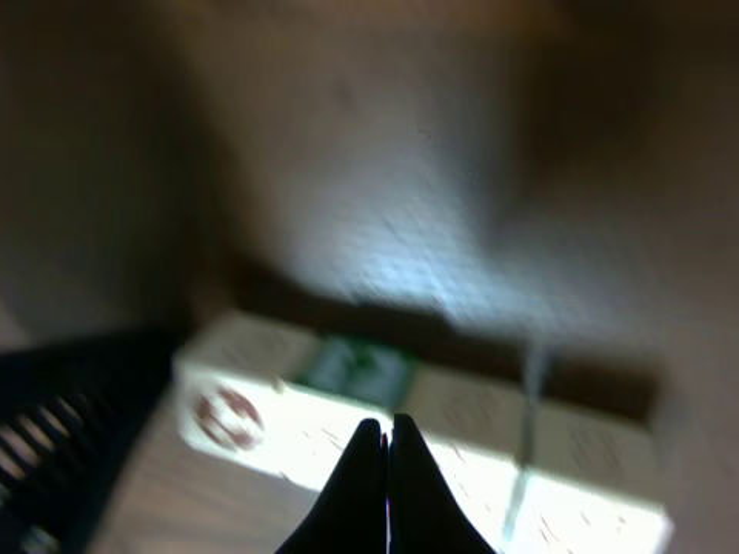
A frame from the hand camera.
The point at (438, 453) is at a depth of 11.5 centimeters.
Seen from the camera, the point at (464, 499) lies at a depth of 11.8 centimeters.
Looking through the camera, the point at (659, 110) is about 10.3 centimeters away.
